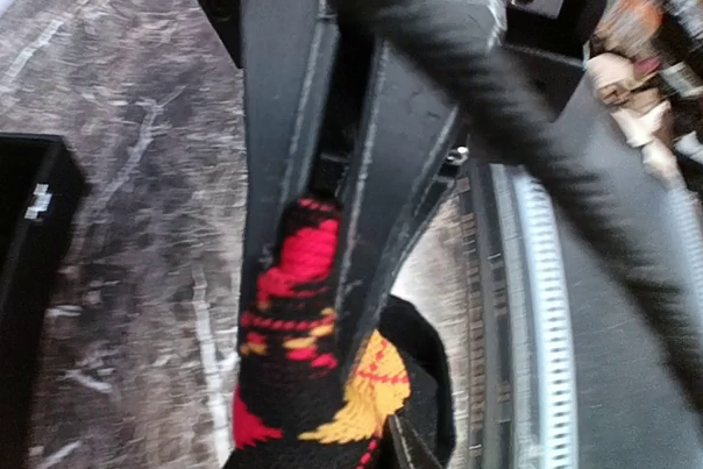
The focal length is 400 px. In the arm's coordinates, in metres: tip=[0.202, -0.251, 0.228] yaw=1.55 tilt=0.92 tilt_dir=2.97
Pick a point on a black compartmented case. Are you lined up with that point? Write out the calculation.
Black compartmented case: pixel (21, 183)
Where the gripper would land if lowered vertically: (330, 438)
Gap right in the image: about -0.261 m
Gap up in the image: about 0.193 m
Image right, in the arm's axes = (cos(yaw), sin(yaw)) = (cos(1.55), sin(1.55)) = (0.021, 1.000)
Image up, in the arm's axes = (-sin(yaw), cos(yaw)) = (-1.000, 0.021)
Move = gap right * image right + gap up * image up = -0.261 * (0.021, 1.000) + 0.193 * (-1.000, 0.021) = (-0.198, -0.257) m
Goal = tip + move = (0.202, -0.251) + (-0.198, -0.257) = (0.004, -0.508) m
Length of the move = sqrt((-0.198)^2 + (-0.257)^2) = 0.324 m
Lined up (within 0.02 m)? 0.324 >= 0.02, so no
